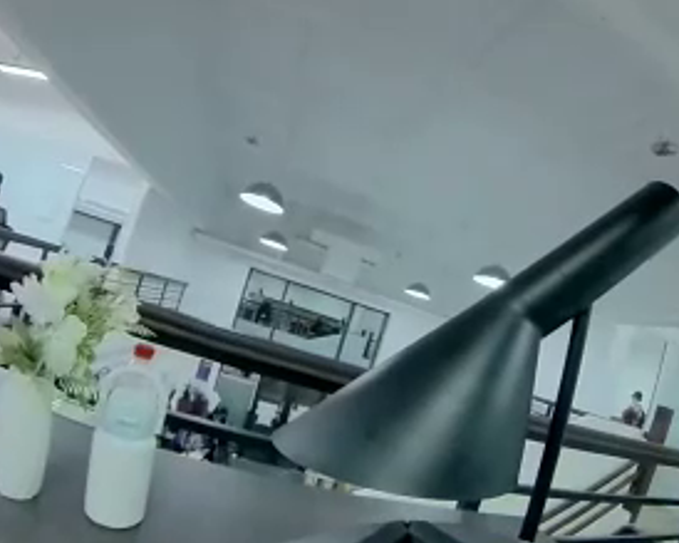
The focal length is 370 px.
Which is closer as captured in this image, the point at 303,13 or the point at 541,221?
the point at 303,13

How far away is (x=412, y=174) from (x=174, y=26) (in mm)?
2950

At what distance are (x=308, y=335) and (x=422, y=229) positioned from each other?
2823 mm

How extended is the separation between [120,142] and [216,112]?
3.907 feet

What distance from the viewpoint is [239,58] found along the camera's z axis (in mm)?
3514

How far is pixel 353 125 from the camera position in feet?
13.30

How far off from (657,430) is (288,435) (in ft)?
13.43

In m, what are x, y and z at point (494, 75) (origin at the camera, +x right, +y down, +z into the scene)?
(1.226, -1.689, 2.849)

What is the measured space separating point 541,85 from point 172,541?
353.5 centimetres

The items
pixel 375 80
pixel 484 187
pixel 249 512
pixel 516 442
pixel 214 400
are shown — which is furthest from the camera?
pixel 214 400

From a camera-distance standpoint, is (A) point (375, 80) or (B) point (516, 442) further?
(A) point (375, 80)

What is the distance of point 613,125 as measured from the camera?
2691 mm

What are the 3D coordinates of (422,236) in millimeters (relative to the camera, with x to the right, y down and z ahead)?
(1292, -568, 5822)

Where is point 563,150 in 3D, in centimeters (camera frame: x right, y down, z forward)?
(213.1, -126.9, 322.8)

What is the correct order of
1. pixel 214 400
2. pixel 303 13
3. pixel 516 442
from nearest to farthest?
1. pixel 516 442
2. pixel 303 13
3. pixel 214 400

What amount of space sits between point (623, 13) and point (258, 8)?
2.73 m

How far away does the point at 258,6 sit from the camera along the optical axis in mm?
2907

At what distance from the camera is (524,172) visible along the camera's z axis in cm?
376.2

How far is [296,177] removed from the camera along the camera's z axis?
533.1 centimetres

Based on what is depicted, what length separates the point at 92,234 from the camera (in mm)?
4869

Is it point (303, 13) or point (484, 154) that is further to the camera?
point (484, 154)

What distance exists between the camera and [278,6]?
2876mm

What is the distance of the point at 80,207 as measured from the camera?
4.85 metres
